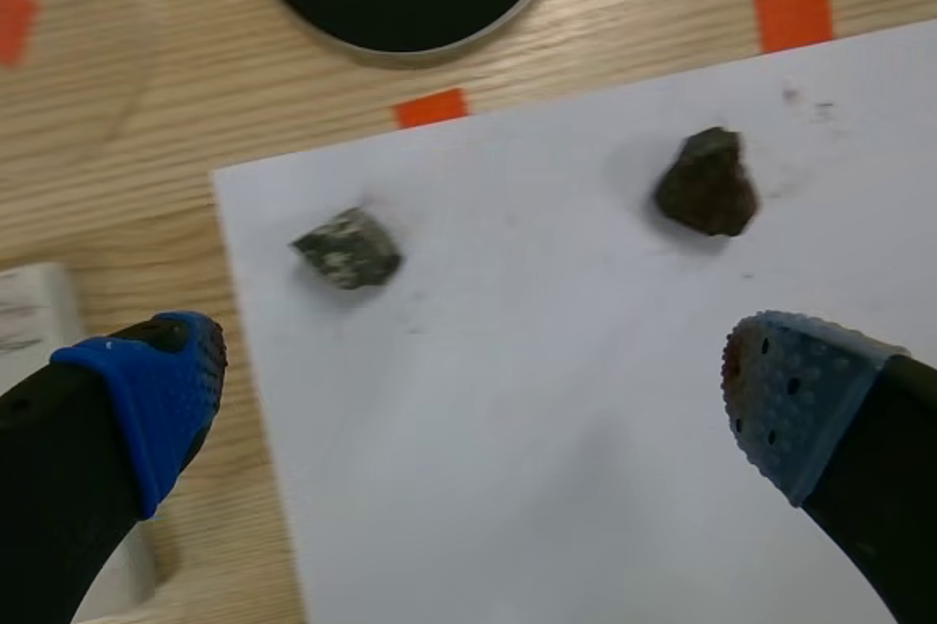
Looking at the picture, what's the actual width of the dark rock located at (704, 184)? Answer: Around 2.5cm, I'd say.
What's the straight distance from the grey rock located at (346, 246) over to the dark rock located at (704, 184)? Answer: I get 9.2cm.
